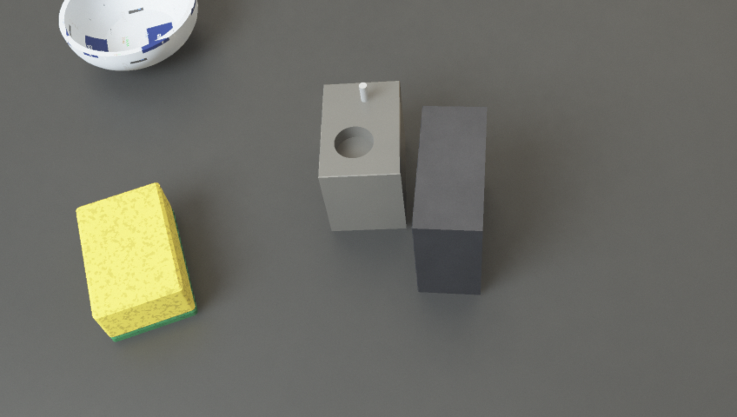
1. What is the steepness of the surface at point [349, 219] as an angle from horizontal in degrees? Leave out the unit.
90
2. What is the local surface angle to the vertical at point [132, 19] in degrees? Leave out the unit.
90
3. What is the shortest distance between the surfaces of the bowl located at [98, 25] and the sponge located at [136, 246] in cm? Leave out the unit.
11.9
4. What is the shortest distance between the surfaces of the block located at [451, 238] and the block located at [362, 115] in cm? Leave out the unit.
1.1
